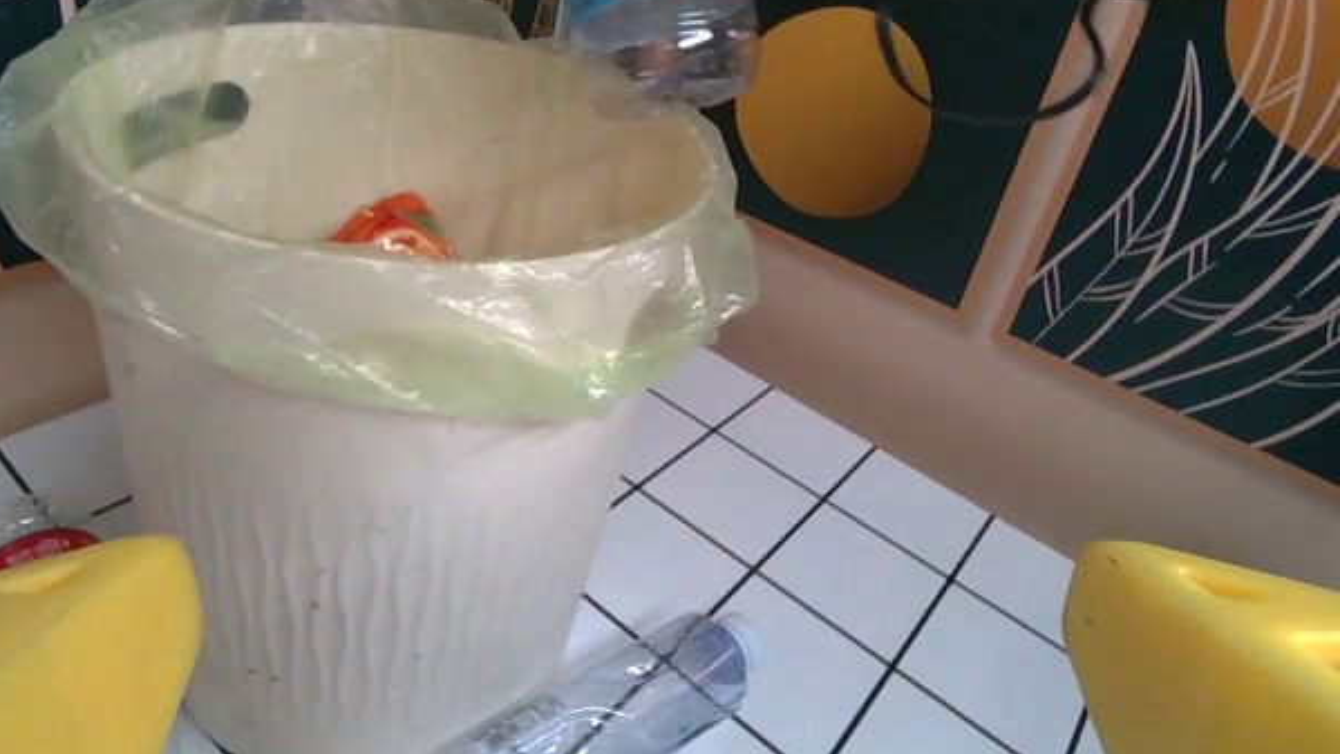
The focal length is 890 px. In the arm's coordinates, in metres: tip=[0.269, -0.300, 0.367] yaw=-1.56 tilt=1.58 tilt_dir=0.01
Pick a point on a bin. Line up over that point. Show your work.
Bin: pixel (356, 591)
Where the gripper would land: below the picture
Gap right in the picture ≈ -0.068 m
Gap up in the picture ≈ 0.180 m
Picture right, in the arm's axes = (cos(yaw), sin(yaw)) = (cos(-1.56), sin(-1.56)) = (0.011, -1.000)
Picture up, in the arm's axes = (-sin(yaw), cos(yaw)) = (1.000, 0.011)
Move = gap right × picture right + gap up × picture up = -0.068 × (0.011, -1.000) + 0.180 × (1.000, 0.011) = (0.179, 0.070) m
Goal = tip + move = (0.269, -0.300) + (0.179, 0.070) = (0.448, -0.230) m
Distance to move = √(0.179² + 0.070²) = 0.192 m
Lined up to begin with (within 0.02 m)? 0.192 ≥ 0.02, so no
